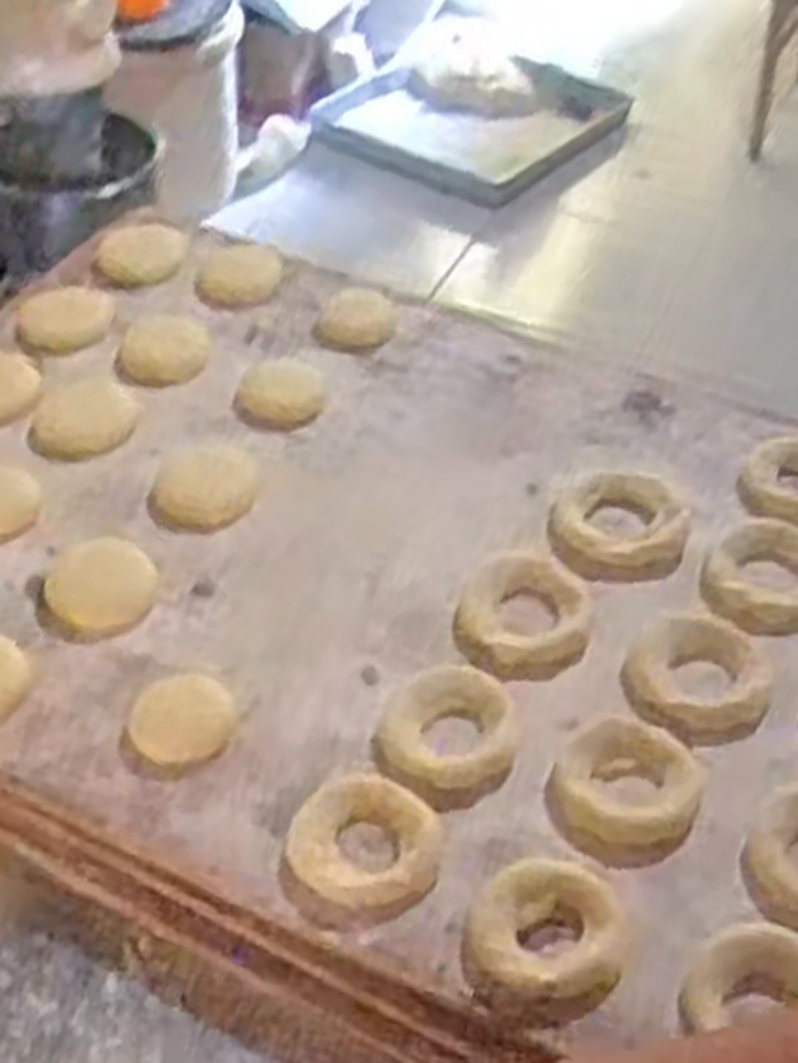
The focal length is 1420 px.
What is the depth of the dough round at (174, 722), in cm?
65.9
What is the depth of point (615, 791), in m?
0.617
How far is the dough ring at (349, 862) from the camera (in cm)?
60.4
